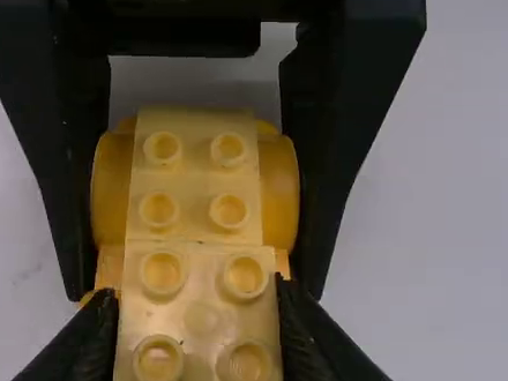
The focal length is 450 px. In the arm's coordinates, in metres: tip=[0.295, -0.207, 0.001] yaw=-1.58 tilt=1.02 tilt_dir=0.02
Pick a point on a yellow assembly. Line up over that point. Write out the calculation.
Yellow assembly: pixel (199, 247)
Spot straight below the gripper: (199, 310)
Error right in the image ≈ 0.000 m
Error up in the image ≈ 0.011 m
Image right, in the arm's axes = (cos(yaw), sin(yaw)) = (cos(-1.58), sin(-1.58)) = (-0.009, -1.000)
Image up, in the arm's axes = (-sin(yaw), cos(yaw)) = (1.000, -0.009)
Move = error right * image right + error up * image up = 0.000 * (-0.009, -1.000) + 0.011 * (1.000, -0.009) = (0.011, 0.000) m
New position = tip + move = (0.295, -0.207) + (0.011, 0.000) = (0.306, -0.207) m
Length of the move = sqrt(0.011^2 + 0.000^2) = 0.011 m
Lined up before the move (within 0.02 m)? 0.011 < 0.02, so yes
